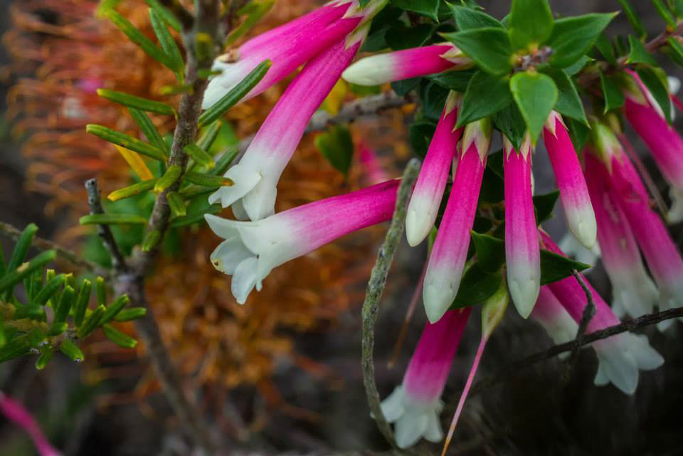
the thin twig at (378,291) estimated length - 32 mm
the green leaf at (125,141) end-to-end length - 10 mm
est. length of the slender flower tube at (457,223) - 25 mm
the thin twig at (378,291) width, estimated - 2 mm
